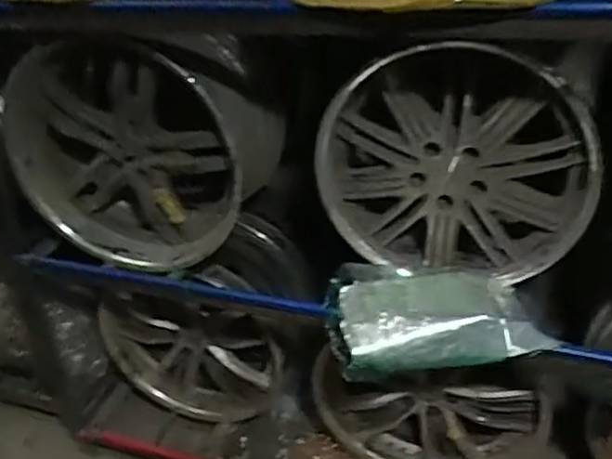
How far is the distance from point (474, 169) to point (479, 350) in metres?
0.328

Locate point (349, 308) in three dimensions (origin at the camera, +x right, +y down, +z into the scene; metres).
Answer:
(0.082, 0.148, 1.204)

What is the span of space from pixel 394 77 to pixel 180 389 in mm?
1188

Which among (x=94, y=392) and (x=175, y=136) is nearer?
(x=175, y=136)

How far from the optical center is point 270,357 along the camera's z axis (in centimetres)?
178.9

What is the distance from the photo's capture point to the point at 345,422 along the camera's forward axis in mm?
1673

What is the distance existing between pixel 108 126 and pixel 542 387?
112.1 cm

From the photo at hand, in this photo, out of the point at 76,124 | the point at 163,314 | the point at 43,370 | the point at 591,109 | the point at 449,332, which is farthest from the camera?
the point at 43,370

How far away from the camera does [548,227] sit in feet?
4.194

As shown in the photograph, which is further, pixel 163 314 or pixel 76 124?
pixel 163 314

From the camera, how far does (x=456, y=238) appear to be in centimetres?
133.4

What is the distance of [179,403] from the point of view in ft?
6.370

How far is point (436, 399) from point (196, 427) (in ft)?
2.638

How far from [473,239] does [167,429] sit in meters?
1.191

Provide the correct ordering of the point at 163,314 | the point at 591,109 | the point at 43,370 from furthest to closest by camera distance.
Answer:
the point at 43,370, the point at 163,314, the point at 591,109

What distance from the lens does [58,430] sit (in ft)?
6.798

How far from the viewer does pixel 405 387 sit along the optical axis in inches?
60.18

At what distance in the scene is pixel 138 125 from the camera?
133.7cm

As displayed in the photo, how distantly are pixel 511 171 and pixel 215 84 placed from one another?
2.097ft

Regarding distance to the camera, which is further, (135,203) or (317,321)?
(135,203)

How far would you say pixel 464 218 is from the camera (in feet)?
4.229

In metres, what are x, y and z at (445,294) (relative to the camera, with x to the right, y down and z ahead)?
(0.260, 0.121, 1.208)

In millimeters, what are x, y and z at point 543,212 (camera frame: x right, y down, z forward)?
(456, -33, 1249)
